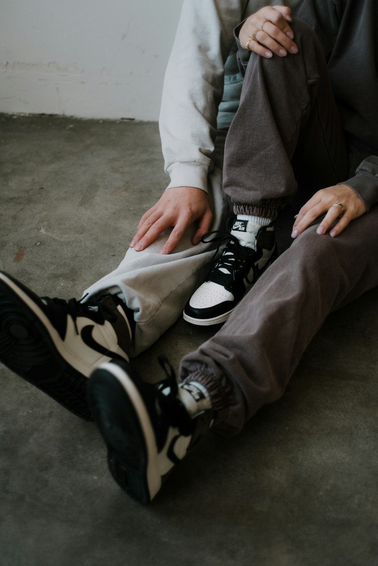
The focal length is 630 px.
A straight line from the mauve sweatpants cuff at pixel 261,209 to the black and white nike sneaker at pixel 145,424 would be 64 cm long.
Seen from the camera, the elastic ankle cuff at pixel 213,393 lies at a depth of 109 cm.
